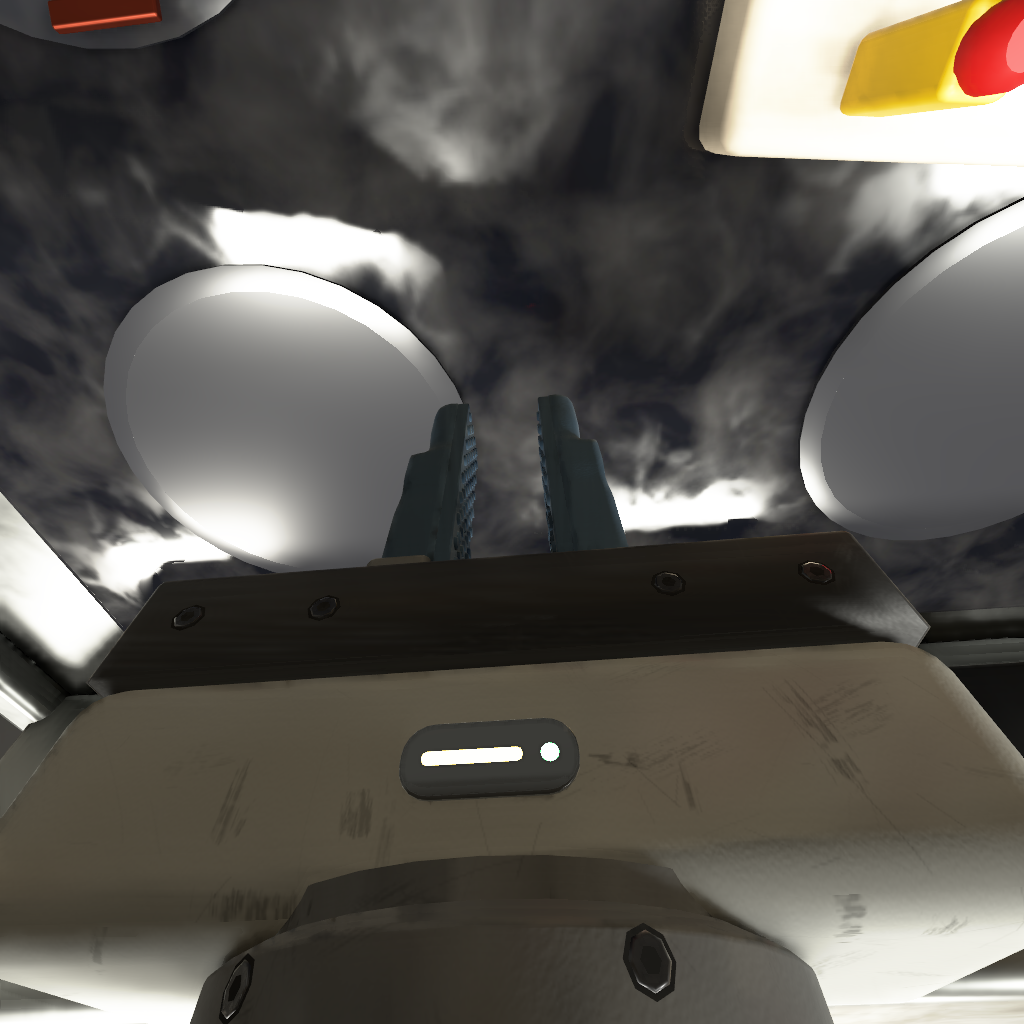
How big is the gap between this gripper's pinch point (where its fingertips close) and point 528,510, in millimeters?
130

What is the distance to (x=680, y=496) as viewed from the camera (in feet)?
0.928

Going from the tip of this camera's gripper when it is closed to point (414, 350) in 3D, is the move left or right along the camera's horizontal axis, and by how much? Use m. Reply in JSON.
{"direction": "left", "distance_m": 0.042}

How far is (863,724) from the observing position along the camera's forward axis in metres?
0.053

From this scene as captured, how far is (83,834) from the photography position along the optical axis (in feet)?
0.167

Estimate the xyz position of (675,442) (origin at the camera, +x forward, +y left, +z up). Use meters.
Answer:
(0.261, -0.086, 0.036)

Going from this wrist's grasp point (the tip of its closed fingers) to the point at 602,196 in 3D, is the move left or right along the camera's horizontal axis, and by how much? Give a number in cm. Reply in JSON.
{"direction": "right", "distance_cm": 3.7}

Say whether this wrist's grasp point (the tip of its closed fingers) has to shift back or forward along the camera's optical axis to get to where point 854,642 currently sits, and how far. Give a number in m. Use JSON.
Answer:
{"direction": "back", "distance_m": 0.098}

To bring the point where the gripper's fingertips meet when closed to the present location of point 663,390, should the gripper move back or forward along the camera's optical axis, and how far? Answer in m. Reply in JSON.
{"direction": "forward", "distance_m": 0.082}

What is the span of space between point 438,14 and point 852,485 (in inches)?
11.05

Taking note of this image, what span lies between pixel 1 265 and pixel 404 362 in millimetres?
167

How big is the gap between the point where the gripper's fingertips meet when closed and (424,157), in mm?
112

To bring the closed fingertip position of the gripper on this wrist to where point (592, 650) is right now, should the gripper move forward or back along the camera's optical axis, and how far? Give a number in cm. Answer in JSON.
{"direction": "back", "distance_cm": 9.8}

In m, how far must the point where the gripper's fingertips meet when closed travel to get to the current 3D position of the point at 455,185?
0.104

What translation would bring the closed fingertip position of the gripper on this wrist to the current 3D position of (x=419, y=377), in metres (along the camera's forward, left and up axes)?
(0.073, 0.042, 0.036)

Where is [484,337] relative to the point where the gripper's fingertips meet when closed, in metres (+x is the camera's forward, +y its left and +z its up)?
(0.065, 0.011, 0.052)

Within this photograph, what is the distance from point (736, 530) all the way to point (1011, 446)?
0.139 meters

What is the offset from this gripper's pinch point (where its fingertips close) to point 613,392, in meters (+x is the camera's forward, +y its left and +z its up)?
(0.082, -0.051, 0.031)

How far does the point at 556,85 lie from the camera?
6.85 inches

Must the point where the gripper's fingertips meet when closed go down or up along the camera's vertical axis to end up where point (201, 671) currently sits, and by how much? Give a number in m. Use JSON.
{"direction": "down", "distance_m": 0.049}
